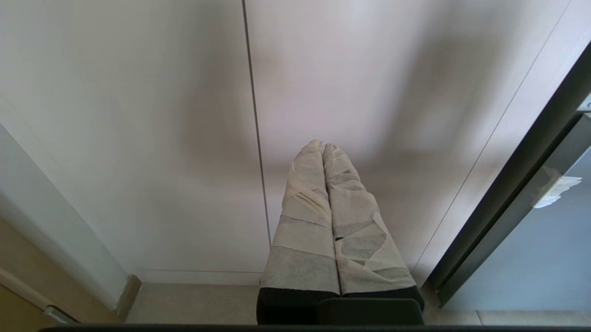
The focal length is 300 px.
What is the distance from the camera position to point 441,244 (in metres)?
0.880

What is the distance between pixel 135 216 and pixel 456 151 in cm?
75.4

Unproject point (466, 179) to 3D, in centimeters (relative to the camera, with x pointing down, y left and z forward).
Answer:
(2.1, -38.0, 66.9)

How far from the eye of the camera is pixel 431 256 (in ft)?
3.059

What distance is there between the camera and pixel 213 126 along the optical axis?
0.544m

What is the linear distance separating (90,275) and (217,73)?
0.673 meters

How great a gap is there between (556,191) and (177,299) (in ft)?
3.512

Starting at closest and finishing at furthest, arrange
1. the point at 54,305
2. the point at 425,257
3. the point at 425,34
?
the point at 425,34, the point at 54,305, the point at 425,257

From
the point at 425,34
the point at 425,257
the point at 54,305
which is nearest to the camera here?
the point at 425,34

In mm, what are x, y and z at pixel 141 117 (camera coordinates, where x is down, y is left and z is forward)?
(-93, 273, 528)

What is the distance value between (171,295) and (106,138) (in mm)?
662

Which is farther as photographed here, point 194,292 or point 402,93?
point 194,292

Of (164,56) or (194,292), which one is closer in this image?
(164,56)

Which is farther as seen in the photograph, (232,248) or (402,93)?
(232,248)

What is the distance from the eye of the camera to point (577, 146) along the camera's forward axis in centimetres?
51.8

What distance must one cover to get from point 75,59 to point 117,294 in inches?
29.52

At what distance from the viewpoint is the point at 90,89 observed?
486 mm

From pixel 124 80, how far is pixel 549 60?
0.669m

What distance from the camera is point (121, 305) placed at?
91.8cm

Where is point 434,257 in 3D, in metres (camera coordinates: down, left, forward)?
(0.273, -0.433, 0.938)

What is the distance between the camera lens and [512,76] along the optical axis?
1.582 feet

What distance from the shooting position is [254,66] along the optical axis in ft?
1.518

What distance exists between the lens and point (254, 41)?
434mm
